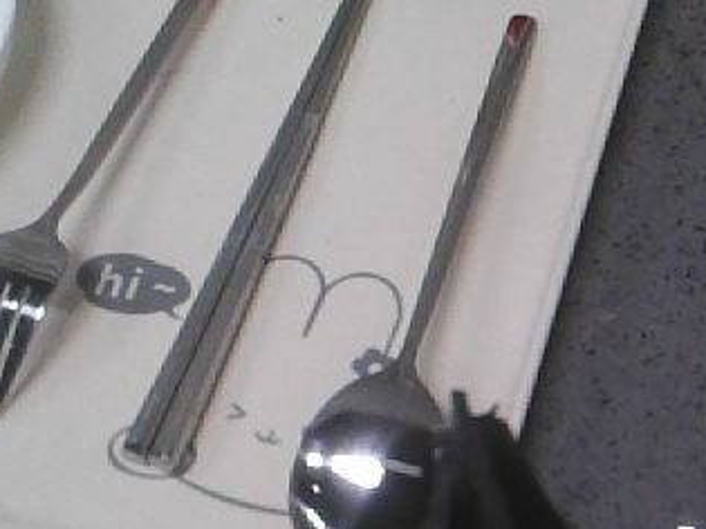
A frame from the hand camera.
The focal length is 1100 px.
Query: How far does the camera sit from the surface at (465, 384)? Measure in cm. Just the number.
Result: 28.3
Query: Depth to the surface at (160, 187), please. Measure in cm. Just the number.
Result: 32.3
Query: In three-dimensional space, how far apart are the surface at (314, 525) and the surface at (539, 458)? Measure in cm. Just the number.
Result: 5.7
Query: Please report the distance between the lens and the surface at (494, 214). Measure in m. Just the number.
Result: 0.310
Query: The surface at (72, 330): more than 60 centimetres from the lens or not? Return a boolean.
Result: False
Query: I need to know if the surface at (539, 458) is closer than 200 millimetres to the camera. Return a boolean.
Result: False
